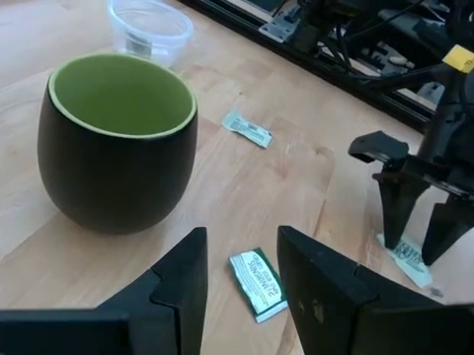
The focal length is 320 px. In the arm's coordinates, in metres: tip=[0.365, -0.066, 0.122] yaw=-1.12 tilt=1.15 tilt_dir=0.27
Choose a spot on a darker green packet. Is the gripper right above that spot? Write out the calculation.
Darker green packet: at (259, 283)
Spot straight below the gripper: (153, 347)
Error right in the picture ≈ 0.076 m
Error up in the picture ≈ 0.052 m
Picture right, in the arm's axes = (cos(yaw), sin(yaw)) = (cos(-1.12), sin(-1.12)) = (0.436, -0.900)
Picture up, in the arm's axes = (-sin(yaw), cos(yaw)) = (0.900, 0.436)
Move = error right * picture right + error up * picture up = 0.076 * (0.436, -0.900) + 0.052 * (0.900, 0.436) = (0.080, -0.046) m
New position = tip + move = (0.365, -0.066) + (0.080, -0.046) = (0.445, -0.112) m
Length of the move = sqrt(0.080^2 + (-0.046)^2) = 0.092 m
Lined up (within 0.02 m)? 0.092 >= 0.02, so no
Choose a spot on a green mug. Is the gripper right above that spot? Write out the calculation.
Green mug: at (118, 139)
Spot straight below the gripper: (153, 347)
Error right in the picture ≈ -0.050 m
Error up in the picture ≈ 0.066 m
Picture right, in the arm's axes = (cos(yaw), sin(yaw)) = (cos(-1.12), sin(-1.12)) = (0.436, -0.900)
Picture up, in the arm's axes = (-sin(yaw), cos(yaw)) = (0.900, 0.436)
Move = error right * picture right + error up * picture up = -0.050 * (0.436, -0.900) + 0.066 * (0.900, 0.436) = (0.038, 0.074) m
New position = tip + move = (0.365, -0.066) + (0.038, 0.074) = (0.403, 0.008) m
Length of the move = sqrt(0.038^2 + 0.074^2) = 0.083 m
Lined up (within 0.02 m)? 0.083 >= 0.02, so no
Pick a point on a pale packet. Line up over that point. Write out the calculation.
Pale packet: at (409, 258)
Spot straight below the gripper: (153, 347)
Error right in the picture ≈ 0.251 m
Error up in the picture ≈ 0.104 m
Picture right, in the arm's axes = (cos(yaw), sin(yaw)) = (cos(-1.12), sin(-1.12)) = (0.436, -0.900)
Picture up, in the arm's axes = (-sin(yaw), cos(yaw)) = (0.900, 0.436)
Move = error right * picture right + error up * picture up = 0.251 * (0.436, -0.900) + 0.104 * (0.900, 0.436) = (0.203, -0.181) m
New position = tip + move = (0.365, -0.066) + (0.203, -0.181) = (0.568, -0.247) m
Length of the move = sqrt(0.203^2 + (-0.181)^2) = 0.272 m
Lined up before moving (within 0.02 m)? 0.272 >= 0.02, so no
